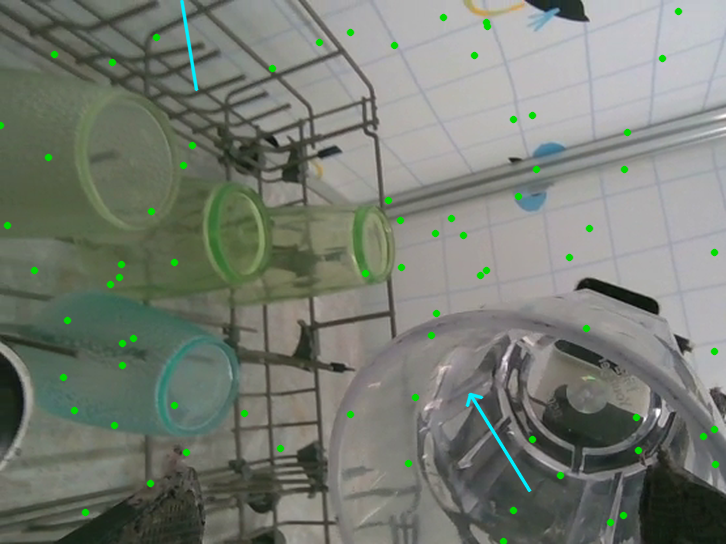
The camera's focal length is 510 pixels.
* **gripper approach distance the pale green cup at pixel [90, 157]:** 13.7 centimetres
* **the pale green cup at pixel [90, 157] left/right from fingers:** left 13.0 centimetres
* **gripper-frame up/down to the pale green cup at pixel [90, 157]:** up 3.7 centimetres
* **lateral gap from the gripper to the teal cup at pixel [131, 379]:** left 14.2 centimetres
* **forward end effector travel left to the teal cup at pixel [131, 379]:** 13.8 centimetres
